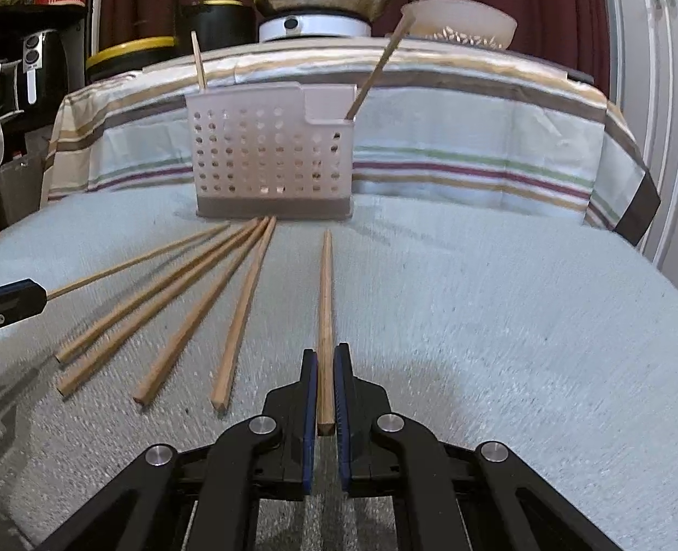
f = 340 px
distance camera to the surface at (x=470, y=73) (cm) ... 40.9
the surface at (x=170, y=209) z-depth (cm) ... 38.5
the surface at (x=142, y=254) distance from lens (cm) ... 27.5
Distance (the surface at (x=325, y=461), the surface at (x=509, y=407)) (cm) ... 9.4
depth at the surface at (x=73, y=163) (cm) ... 62.2
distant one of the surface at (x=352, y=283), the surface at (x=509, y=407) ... surface at (x=352, y=283)
